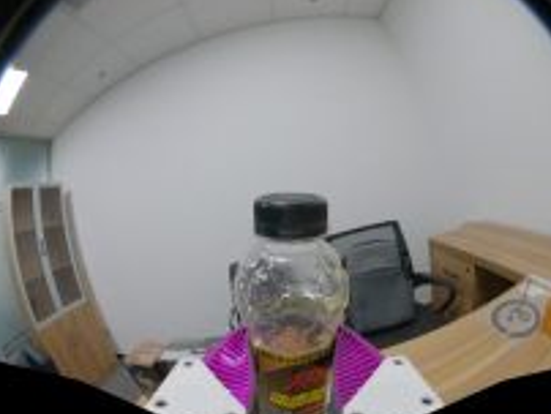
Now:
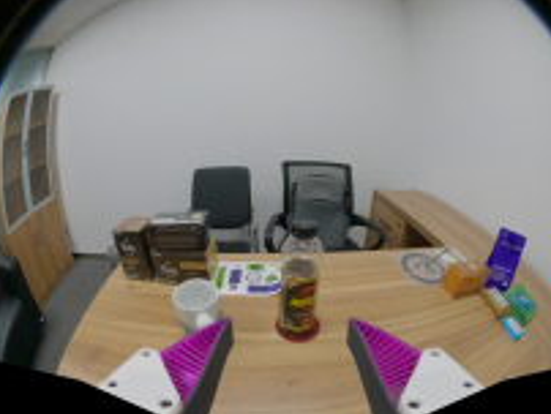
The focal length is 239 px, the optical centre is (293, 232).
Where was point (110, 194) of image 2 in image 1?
[146, 298]
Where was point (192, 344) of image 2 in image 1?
on the gripper
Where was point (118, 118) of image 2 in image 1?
[138, 219]
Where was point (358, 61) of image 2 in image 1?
[367, 103]
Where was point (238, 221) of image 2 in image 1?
hidden
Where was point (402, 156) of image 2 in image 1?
[443, 192]
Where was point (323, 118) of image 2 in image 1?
[352, 177]
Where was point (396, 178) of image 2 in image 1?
[444, 217]
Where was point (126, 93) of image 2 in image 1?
[140, 192]
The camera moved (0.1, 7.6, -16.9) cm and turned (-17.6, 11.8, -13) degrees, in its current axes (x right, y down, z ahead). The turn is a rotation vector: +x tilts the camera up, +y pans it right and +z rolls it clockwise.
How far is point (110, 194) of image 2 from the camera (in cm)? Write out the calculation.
Match in image 1: (146, 298)
Lens distortion: too large to triangulate
Estimated depth ~ 156.5 cm
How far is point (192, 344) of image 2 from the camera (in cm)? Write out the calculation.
Match in image 1: it moves with the camera, so can't triangulate
Estimated depth ~ 10.7 cm
